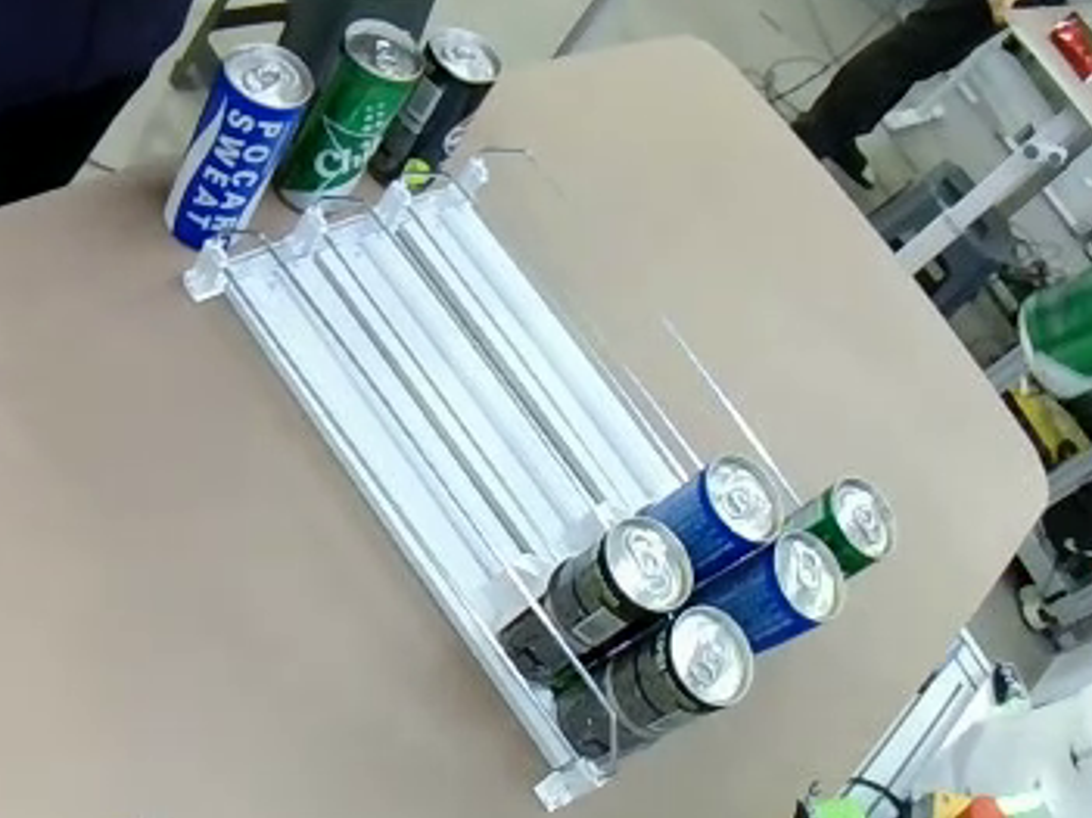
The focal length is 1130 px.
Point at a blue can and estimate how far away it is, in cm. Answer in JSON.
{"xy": [262, 91], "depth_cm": 57.8}
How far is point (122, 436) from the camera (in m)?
0.600
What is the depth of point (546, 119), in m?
0.881
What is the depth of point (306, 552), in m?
0.617
